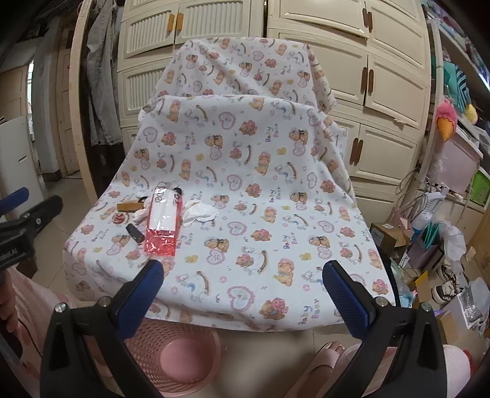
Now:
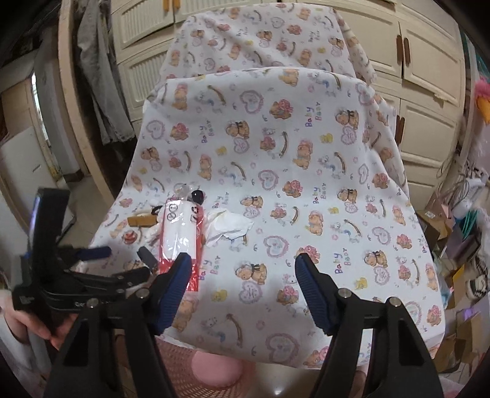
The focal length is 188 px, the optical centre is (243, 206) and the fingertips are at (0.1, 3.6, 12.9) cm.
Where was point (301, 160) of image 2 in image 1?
[261, 168]
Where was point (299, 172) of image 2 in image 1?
[259, 177]
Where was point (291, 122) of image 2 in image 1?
[255, 138]
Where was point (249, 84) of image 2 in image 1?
[226, 107]
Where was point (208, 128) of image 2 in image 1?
[191, 138]
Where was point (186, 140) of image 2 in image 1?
[173, 146]
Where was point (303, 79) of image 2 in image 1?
[267, 106]
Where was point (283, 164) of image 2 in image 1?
[246, 170]
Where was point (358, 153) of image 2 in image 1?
[307, 163]
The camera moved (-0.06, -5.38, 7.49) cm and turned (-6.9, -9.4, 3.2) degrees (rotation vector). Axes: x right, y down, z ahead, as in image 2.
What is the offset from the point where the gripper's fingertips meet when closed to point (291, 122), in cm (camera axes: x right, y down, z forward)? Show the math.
Same point in image 1: (255, 138)
Lens distortion: too large to triangulate
Estimated depth: about 24.7 cm
Right of the camera: about 6.9 cm
Down from the camera: about -12.2 cm
From the fingertips = (right, down, depth) - fingertips = (6.9, -12.2, 24.7) - (0.1, 3.6, 12.9) = (6.8, -15.8, 11.8) cm
If I closed now, would that point be between the fingertips? no
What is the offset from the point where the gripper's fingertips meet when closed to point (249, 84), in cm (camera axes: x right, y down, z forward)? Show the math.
Same point in image 1: (226, 107)
Lens distortion: too large to triangulate
Estimated depth: about 22.0 cm
Right of the camera: about 0.8 cm
Down from the camera: about -17.0 cm
From the fingertips = (right, down, depth) - fingertips = (0.8, -17.0, 22.0) - (0.1, 3.6, 12.9) = (0.7, -20.6, 9.1) cm
If I closed now, would that point be between the fingertips? no
